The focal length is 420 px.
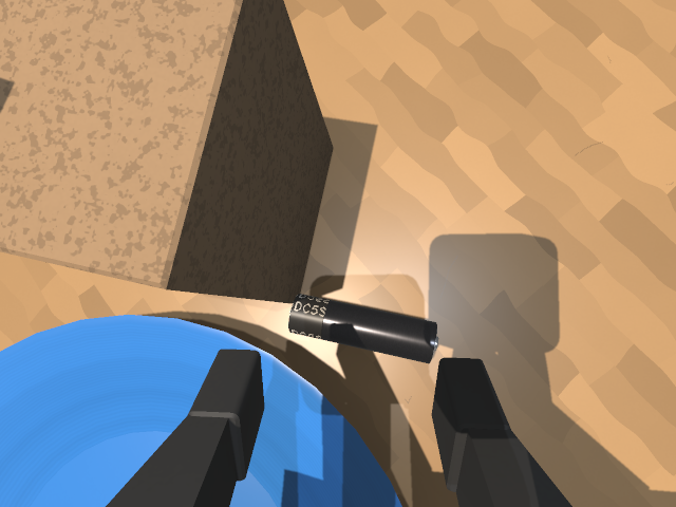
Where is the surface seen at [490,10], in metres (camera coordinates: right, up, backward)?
(0.061, 0.097, -0.166)

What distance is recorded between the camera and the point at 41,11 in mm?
74

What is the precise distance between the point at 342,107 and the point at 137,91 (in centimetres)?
10.9

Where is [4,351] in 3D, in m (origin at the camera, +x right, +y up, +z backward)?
(-0.114, -0.034, -0.143)

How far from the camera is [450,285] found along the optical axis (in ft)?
0.499

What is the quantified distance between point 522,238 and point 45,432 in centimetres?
18.8

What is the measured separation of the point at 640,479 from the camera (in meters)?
0.136

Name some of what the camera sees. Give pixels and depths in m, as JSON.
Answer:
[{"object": "battery", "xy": [363, 327], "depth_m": 0.140}, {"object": "box", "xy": [161, 143], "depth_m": 0.068}]

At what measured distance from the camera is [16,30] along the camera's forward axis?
0.074 meters

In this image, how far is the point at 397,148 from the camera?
0.532ft

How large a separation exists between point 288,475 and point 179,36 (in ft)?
0.436

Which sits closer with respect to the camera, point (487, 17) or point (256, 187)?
point (256, 187)

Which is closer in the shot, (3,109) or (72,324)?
(3,109)

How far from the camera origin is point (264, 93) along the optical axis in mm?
87

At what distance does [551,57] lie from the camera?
0.524ft

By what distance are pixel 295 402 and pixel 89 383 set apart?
77 millimetres

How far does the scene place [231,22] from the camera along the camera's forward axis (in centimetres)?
6.9

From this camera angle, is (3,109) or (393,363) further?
(393,363)
